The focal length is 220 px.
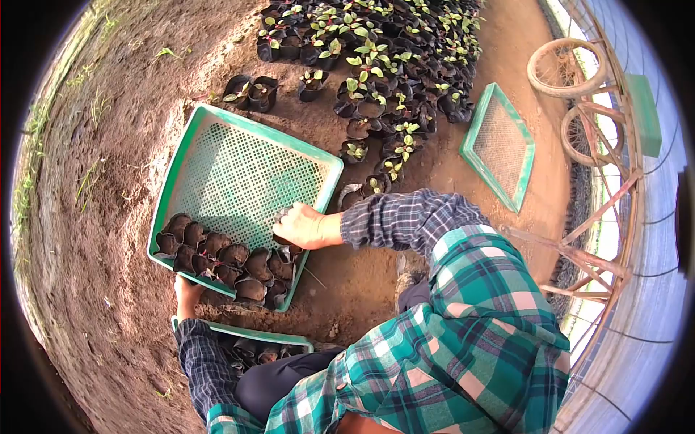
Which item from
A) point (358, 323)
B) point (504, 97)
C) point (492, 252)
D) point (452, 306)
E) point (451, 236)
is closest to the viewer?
point (452, 306)

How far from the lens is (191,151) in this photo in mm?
459

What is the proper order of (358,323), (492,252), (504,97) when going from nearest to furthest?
(492,252) < (358,323) < (504,97)

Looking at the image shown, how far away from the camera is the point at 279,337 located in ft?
1.719

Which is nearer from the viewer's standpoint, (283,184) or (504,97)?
(283,184)

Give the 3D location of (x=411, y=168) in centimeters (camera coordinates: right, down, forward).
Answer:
(19.1, -17.3, 68.3)

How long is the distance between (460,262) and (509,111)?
3.485 ft

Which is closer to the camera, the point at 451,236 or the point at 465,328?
the point at 465,328

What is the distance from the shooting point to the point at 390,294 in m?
0.686

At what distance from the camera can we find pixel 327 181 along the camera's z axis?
566mm

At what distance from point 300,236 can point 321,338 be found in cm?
39.4

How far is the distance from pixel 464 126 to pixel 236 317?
41.74 inches

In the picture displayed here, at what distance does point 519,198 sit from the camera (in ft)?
2.745

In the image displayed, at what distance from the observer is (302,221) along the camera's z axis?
445 mm

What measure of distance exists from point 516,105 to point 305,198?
1.333 m

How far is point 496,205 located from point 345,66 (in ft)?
2.827

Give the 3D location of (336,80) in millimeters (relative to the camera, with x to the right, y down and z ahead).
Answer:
(-46, -427, 570)

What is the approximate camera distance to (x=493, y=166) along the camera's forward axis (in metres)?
0.797

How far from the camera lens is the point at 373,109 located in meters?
0.558

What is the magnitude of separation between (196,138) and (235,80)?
0.606 feet

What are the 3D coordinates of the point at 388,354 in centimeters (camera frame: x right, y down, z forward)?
(4.4, 15.9, 23.2)

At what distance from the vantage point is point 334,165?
55.3 cm

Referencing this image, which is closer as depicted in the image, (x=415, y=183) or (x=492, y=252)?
(x=492, y=252)
